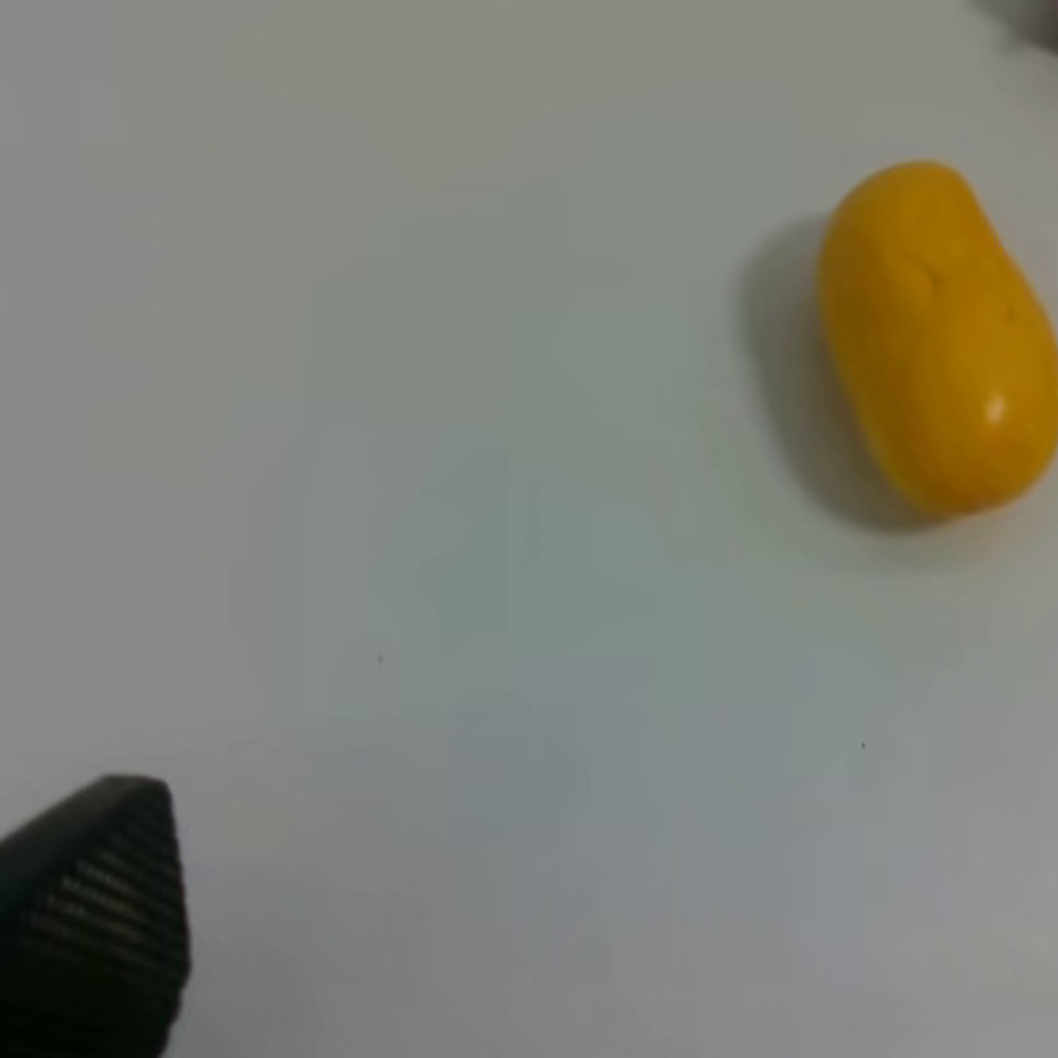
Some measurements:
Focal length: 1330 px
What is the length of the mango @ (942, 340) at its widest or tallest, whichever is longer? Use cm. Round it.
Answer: 10 cm.
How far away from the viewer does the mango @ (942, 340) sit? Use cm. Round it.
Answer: 36 cm.
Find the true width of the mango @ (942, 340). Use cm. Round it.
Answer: 6 cm.
